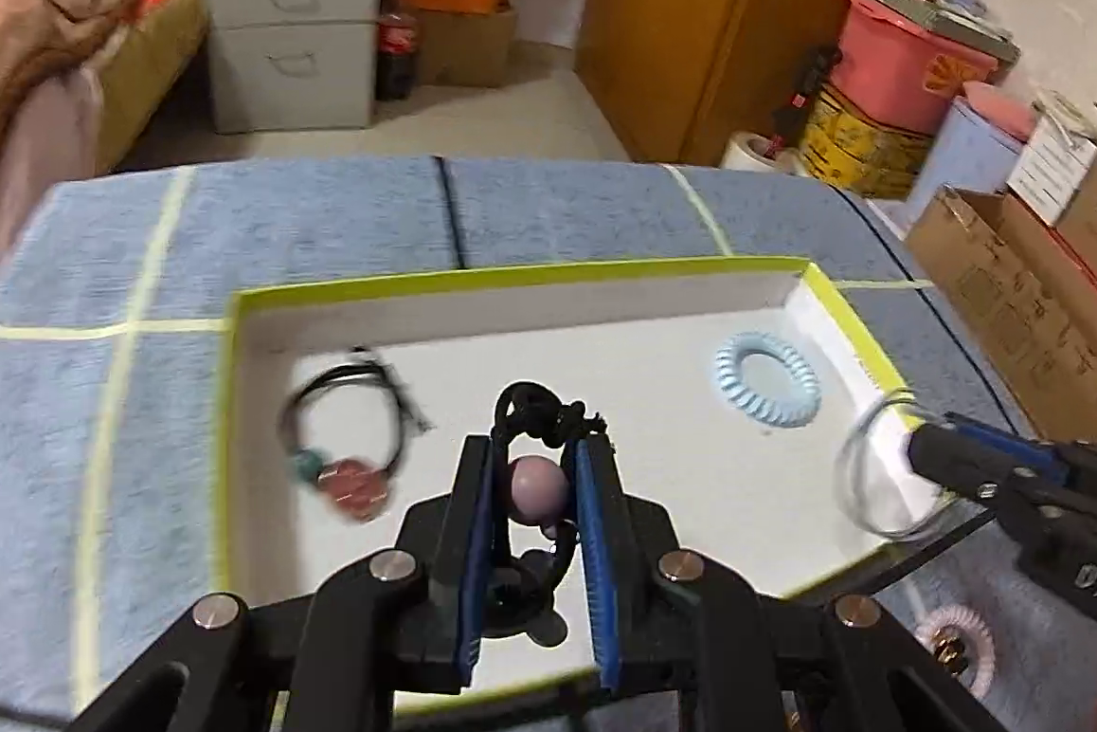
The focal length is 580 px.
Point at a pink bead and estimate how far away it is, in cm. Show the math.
Location: (539, 486)
Opposite edges: (538, 525), (540, 456)
Span in the image = sqrt((540 - 538)^2 + (525 - 456)^2) = 69 px
Real span: about 1.4 cm
Distance from the camera = focal length * real span / span in the image = 580 * 1.4 / 69 = 11.8 cm
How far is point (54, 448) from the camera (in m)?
0.162
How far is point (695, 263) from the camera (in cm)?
26.1
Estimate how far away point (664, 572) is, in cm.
7.3
